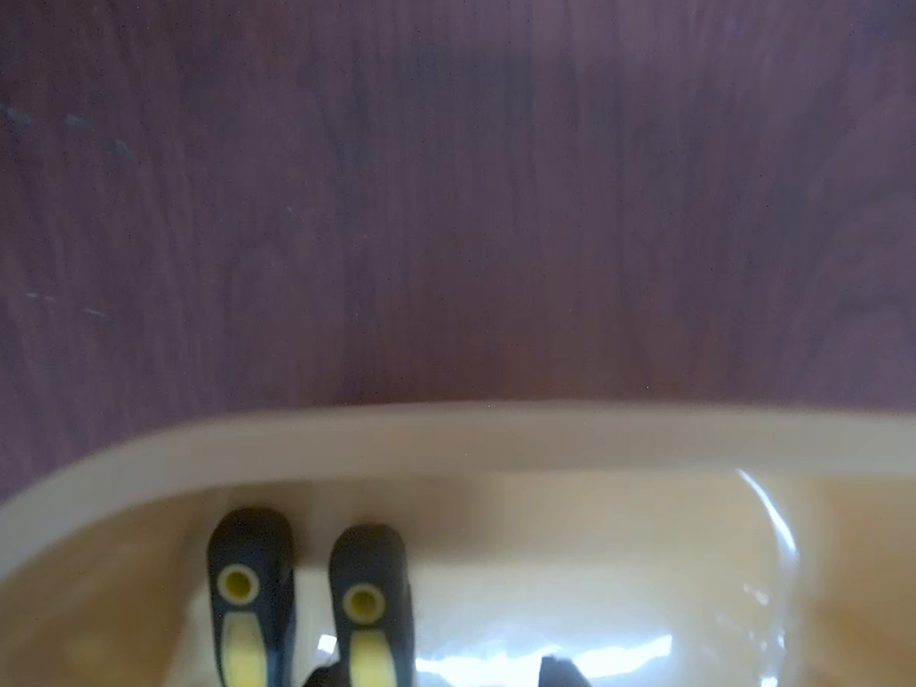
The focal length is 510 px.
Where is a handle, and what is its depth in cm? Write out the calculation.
Position in the image: (253, 588)
Edges: (215, 648), (292, 645)
Size in the image = sqrt((292 - 215)^2 + (648 - 645)^2) = 77 px
Real size: about 1.6 cm
Distance = focal length * real size / size in the image = 510 * 1.6 / 77 = 10.6 cm
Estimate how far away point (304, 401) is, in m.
0.116
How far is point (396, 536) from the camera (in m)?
0.115
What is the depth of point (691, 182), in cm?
11.0
